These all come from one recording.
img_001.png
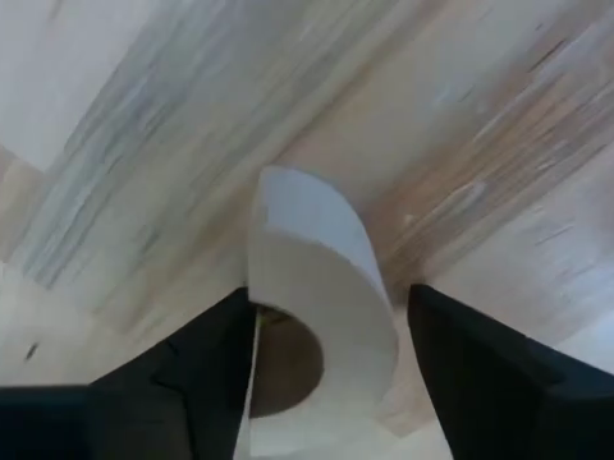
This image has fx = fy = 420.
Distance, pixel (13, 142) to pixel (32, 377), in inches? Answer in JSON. {"answer_in": 3.0}
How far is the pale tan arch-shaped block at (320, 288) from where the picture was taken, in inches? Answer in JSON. {"answer_in": 3.2}
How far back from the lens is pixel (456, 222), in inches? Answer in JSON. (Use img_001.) {"answer_in": 4.0}
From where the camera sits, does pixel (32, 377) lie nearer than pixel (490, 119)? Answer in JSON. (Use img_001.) {"answer": false}
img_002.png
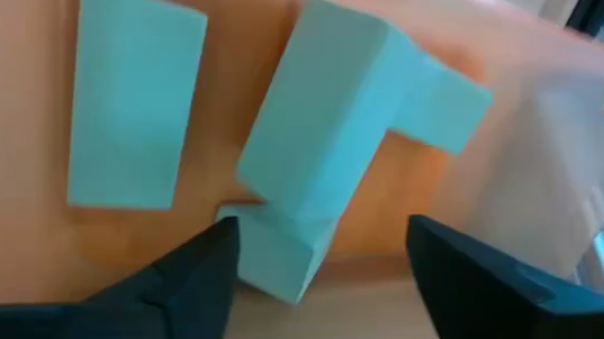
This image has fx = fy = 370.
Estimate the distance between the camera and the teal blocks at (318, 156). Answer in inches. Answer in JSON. {"answer_in": 4.1}
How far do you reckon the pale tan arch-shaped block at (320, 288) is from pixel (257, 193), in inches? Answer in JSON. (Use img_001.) {"answer_in": 1.0}
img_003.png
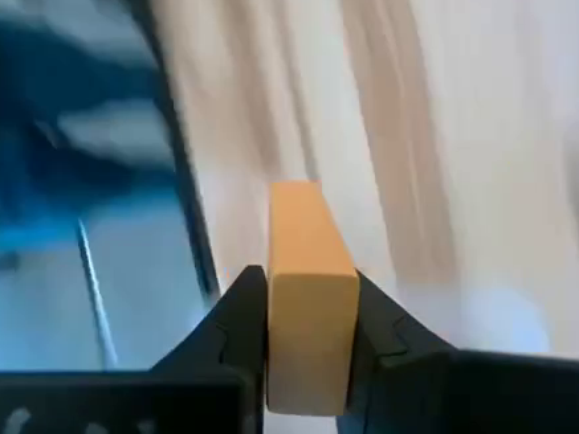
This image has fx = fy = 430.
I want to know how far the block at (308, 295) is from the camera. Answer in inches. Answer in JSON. {"answer_in": 2.9}
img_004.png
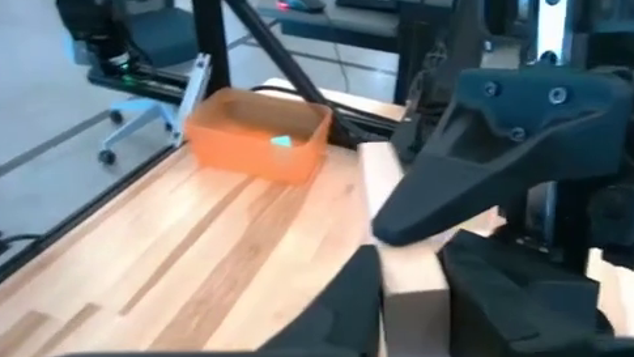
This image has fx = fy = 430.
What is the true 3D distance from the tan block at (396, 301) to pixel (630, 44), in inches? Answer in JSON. {"answer_in": 4.7}
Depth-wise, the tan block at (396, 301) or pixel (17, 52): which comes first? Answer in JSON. {"answer": "tan block at (396, 301)"}
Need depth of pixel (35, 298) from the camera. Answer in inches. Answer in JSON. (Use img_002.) {"answer_in": 5.1}
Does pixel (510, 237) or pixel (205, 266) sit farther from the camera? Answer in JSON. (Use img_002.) {"answer": "pixel (510, 237)"}
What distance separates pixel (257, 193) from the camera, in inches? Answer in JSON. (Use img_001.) {"answer_in": 3.6}
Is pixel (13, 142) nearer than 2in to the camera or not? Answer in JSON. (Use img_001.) {"answer": false}
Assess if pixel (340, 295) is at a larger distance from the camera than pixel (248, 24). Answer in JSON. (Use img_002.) {"answer": true}
